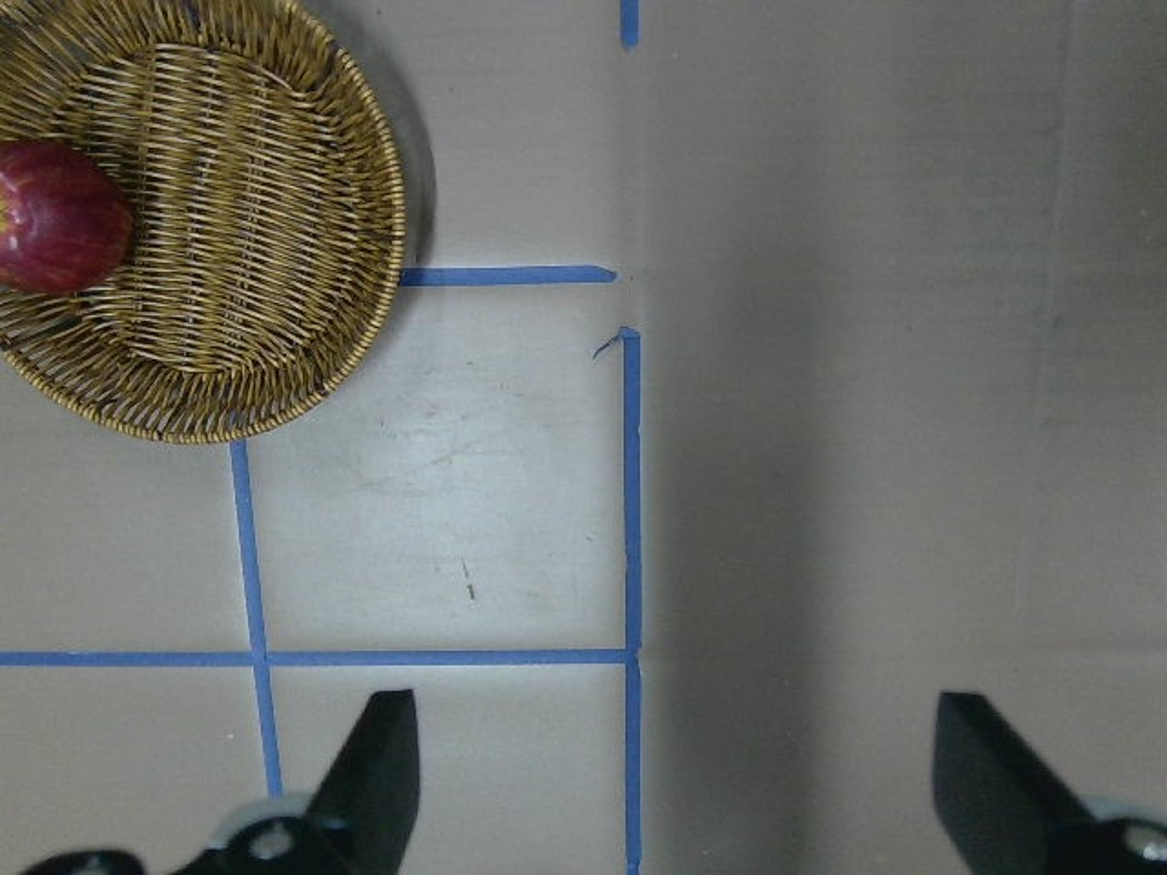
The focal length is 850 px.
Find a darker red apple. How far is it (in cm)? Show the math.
Pixel: (66, 219)
Edges: (66, 146), (66, 294)
Apparent size = 294 - 146 = 148 px
True size ≈ 7.4 cm
Distance = focal length * true size / apparent size = 850 * 7.4 / 148 = 42.5 cm
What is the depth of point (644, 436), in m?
0.507
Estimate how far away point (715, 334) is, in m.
0.492
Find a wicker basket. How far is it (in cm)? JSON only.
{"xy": [245, 137], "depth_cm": 46.6}
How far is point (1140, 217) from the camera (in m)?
0.471
